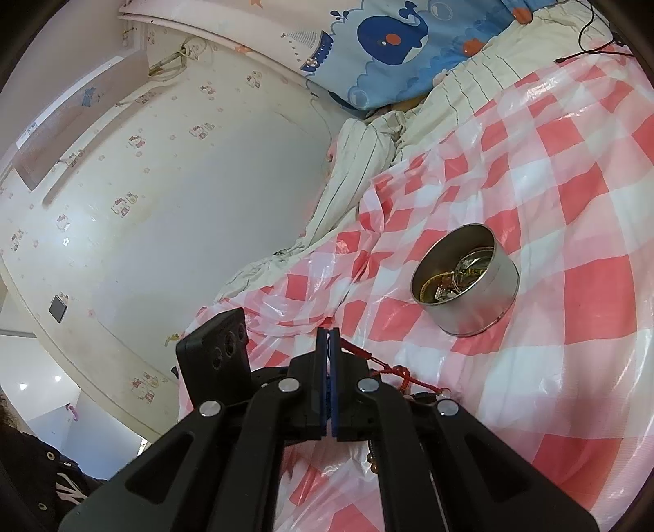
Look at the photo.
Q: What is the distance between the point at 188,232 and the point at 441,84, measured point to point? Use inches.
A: They're about 42.5 inches apart.
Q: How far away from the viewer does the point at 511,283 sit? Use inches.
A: About 6.7 inches from the camera.
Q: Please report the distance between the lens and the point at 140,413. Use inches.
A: 25.5 inches, roughly.
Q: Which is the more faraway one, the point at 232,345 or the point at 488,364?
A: The point at 232,345 is farther.
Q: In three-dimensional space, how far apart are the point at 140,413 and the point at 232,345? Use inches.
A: About 35.8 inches, straight-line.
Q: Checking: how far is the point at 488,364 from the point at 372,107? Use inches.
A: Close to 39.9 inches.
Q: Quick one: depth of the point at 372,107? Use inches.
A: It's roughly 33.2 inches from the lens.
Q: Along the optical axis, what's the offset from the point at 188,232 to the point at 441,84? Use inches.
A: Something like -12.0 inches.
